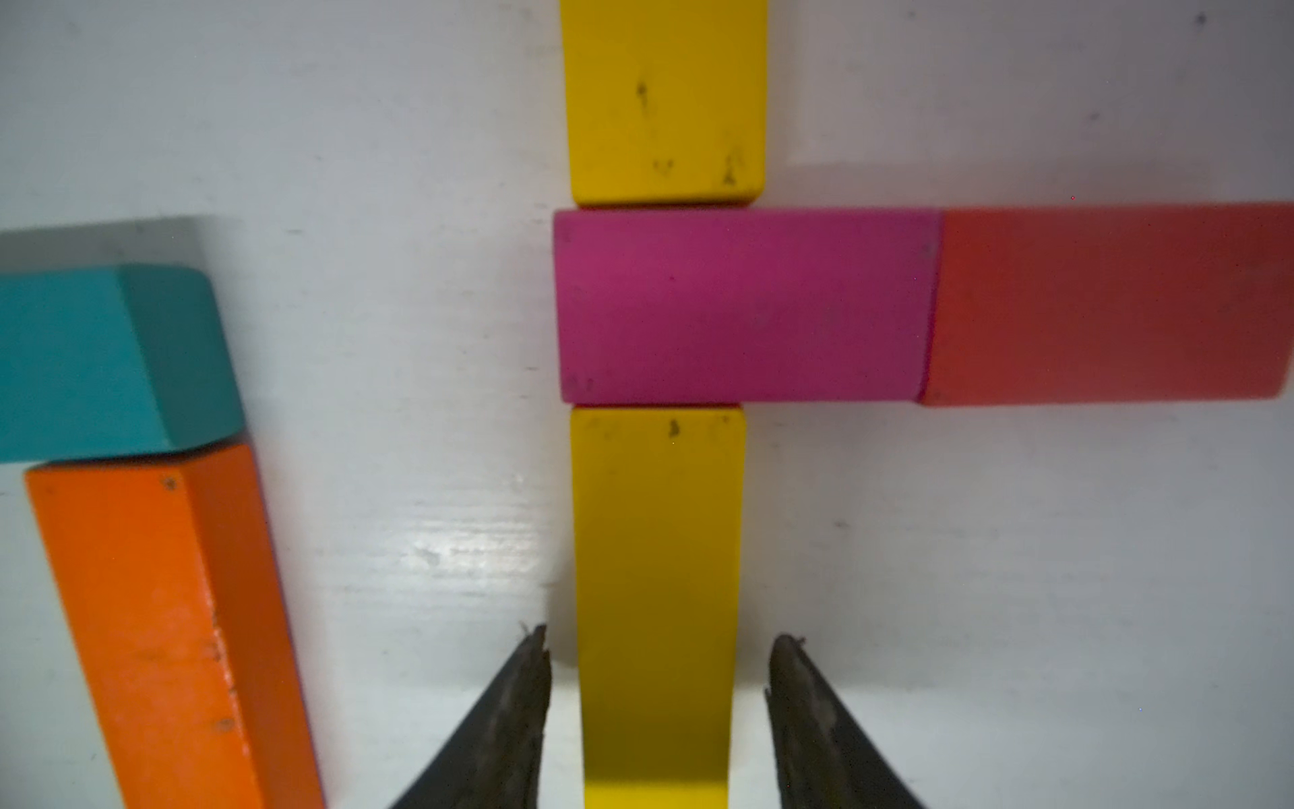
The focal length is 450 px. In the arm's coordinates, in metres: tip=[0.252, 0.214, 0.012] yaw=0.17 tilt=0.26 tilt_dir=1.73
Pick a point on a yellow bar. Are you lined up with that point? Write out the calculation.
Yellow bar: pixel (654, 462)
Where the gripper would land: (669, 666)
Offset right in the image ≈ -0.004 m
Offset up in the image ≈ 0.044 m
Image right, in the arm's axes = (cos(yaw), sin(yaw)) = (cos(0.17), sin(0.17)) = (0.986, 0.169)
Image up, in the arm's axes = (-sin(yaw), cos(yaw)) = (-0.169, 0.986)
Move = offset right × image right + offset up × image up = -0.004 × (0.986, 0.169) + 0.044 × (-0.169, 0.986) = (-0.011, 0.043) m
New position = tip + move = (0.252, 0.214) + (-0.011, 0.043) = (0.241, 0.257) m
Distance to move = √((-0.011)² + 0.043²) = 0.044 m
Lined up (within 0.02 m)? 0.044 ≥ 0.02, so no
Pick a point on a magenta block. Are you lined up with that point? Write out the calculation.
Magenta block: pixel (716, 305)
Where the gripper would land: (669, 666)
Offset right in the image ≈ 0.007 m
Offset up in the image ≈ 0.069 m
Image right, in the arm's axes = (cos(yaw), sin(yaw)) = (cos(0.17), sin(0.17)) = (0.986, 0.169)
Image up, in the arm's axes = (-sin(yaw), cos(yaw)) = (-0.169, 0.986)
Move = offset right × image right + offset up × image up = 0.007 × (0.986, 0.169) + 0.069 × (-0.169, 0.986) = (-0.005, 0.069) m
New position = tip + move = (0.252, 0.214) + (-0.005, 0.069) = (0.247, 0.283) m
Distance to move = √((-0.005)² + 0.069²) = 0.069 m
Lined up (within 0.02 m)? 0.069 ≥ 0.02, so no
